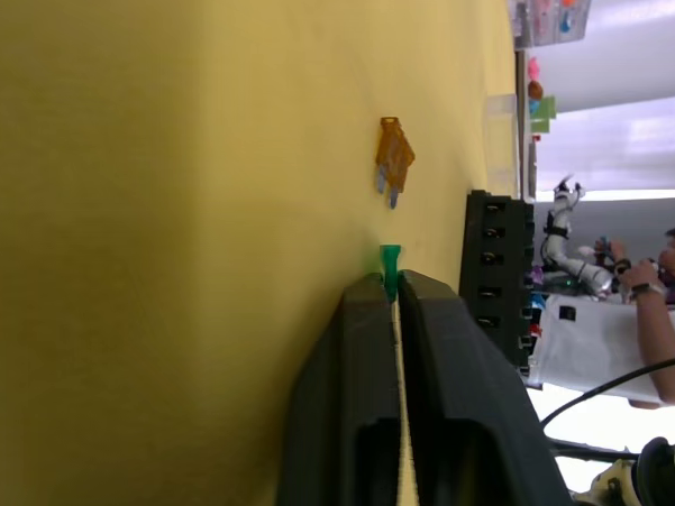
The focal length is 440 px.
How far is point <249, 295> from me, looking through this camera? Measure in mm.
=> 66 millimetres
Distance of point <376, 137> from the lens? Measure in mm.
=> 112 millimetres
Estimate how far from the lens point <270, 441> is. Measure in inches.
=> 2.8 inches
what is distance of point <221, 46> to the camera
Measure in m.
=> 0.060 metres
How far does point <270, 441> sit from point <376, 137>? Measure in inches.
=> 3.0 inches
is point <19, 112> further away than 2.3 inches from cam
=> no
